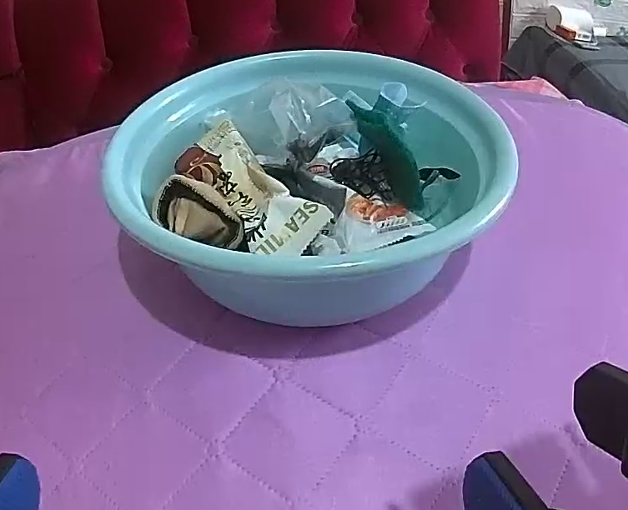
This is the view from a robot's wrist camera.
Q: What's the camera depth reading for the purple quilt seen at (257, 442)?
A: Along the camera's viewing axis, the purple quilt seen at (257, 442) is 26.4cm out.
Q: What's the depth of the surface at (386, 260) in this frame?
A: The surface at (386, 260) is at a depth of 24.1cm.
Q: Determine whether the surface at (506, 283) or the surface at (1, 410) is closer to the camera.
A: Of the surface at (506, 283) and the surface at (1, 410), the shallower in depth is the surface at (1, 410).
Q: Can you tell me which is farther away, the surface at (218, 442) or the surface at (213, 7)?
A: Between the surface at (218, 442) and the surface at (213, 7), the object deeper in the scene is the surface at (213, 7).
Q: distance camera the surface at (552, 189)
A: In camera coordinates, the surface at (552, 189) has a depth of 43.2cm.
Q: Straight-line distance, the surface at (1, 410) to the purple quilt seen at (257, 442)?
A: The estimated distance from the purple quilt seen at (257, 442) to the surface at (1, 410) is 16.7cm.
